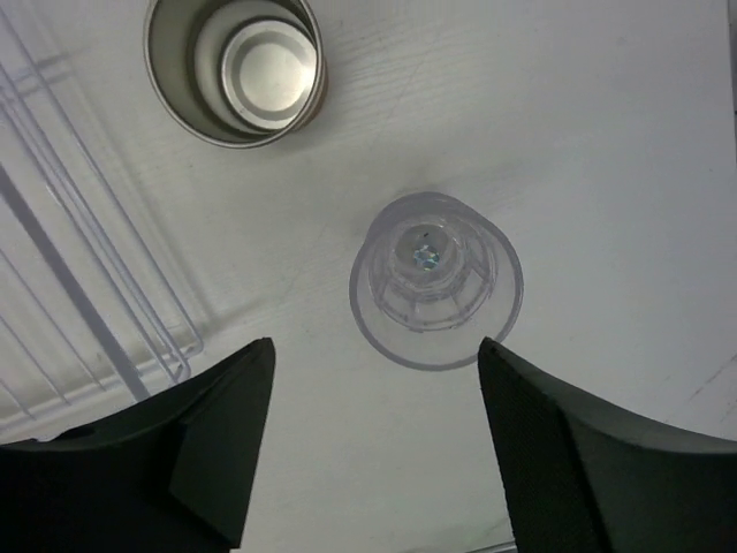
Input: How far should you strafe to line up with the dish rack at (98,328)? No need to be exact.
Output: Left 5 in.
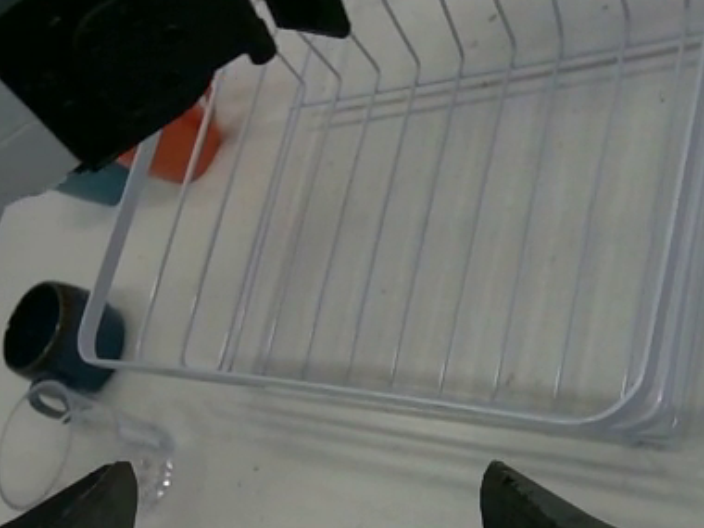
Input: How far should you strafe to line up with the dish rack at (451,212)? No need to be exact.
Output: Right 3 in.
